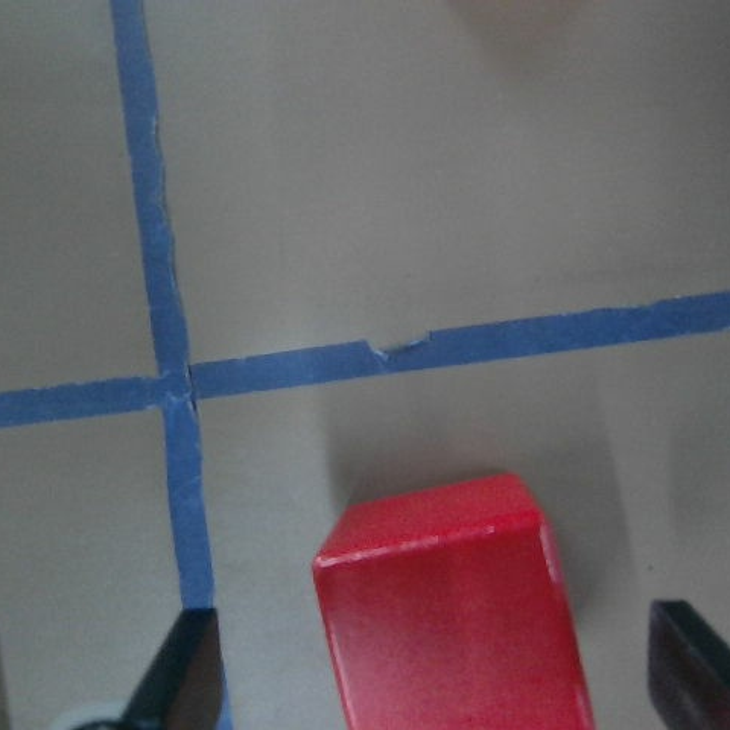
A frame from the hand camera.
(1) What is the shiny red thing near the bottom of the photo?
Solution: A red block
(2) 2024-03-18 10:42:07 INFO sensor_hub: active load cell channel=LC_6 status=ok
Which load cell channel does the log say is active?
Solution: LC_6
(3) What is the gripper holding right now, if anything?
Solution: Nothing
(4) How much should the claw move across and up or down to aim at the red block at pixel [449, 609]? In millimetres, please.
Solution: right by 3 mm, up by 11 mm
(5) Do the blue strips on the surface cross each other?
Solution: Yes, two blue strips cross on the left side.
